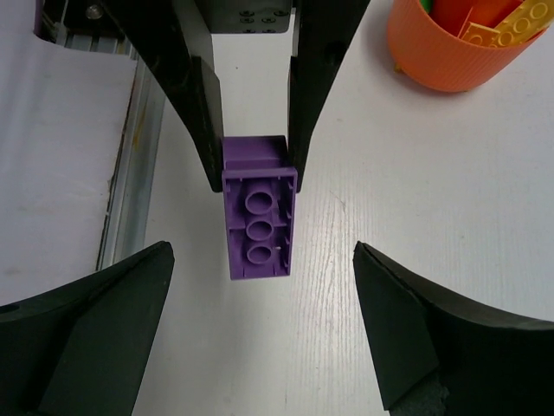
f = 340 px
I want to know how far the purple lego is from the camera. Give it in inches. 6.0 in
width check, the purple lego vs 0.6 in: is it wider yes
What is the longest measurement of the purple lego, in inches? 2.9 in
